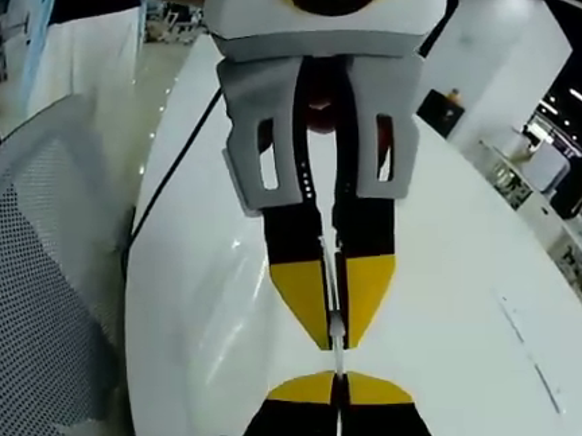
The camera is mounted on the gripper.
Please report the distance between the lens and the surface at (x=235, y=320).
26.3 centimetres from the camera.
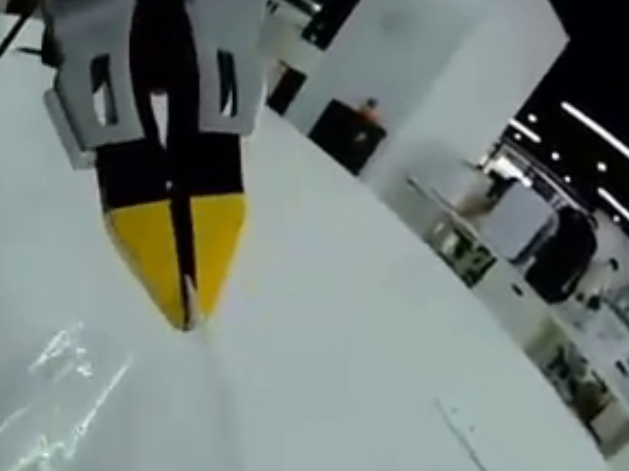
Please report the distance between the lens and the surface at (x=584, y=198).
538.6 centimetres from the camera.
